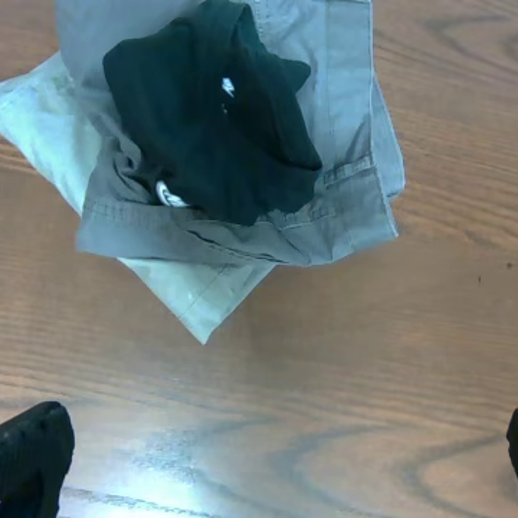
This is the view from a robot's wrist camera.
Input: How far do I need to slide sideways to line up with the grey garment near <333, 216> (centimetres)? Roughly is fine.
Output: From here, 3 cm right.
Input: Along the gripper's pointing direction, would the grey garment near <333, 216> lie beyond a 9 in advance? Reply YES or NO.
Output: YES
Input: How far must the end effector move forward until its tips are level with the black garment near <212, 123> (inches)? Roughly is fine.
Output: Approx. 11 in.
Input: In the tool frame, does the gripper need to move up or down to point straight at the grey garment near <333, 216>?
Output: It's down.
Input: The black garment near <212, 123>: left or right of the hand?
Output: My answer: left.
